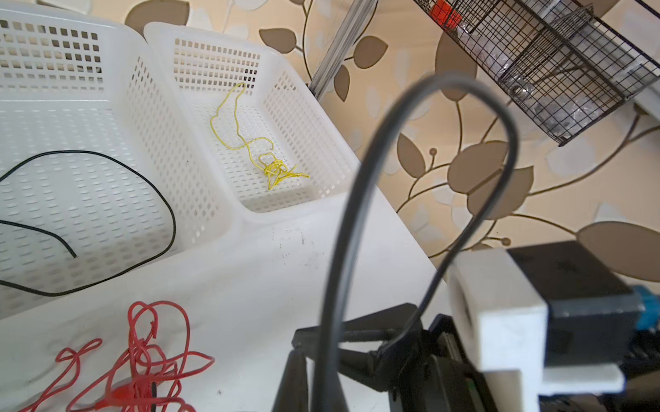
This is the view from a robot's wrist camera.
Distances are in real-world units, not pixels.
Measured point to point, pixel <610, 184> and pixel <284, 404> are 0.625 m apart.
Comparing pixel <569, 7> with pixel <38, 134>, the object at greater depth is pixel <569, 7>.
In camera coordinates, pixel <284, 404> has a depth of 0.068 m.
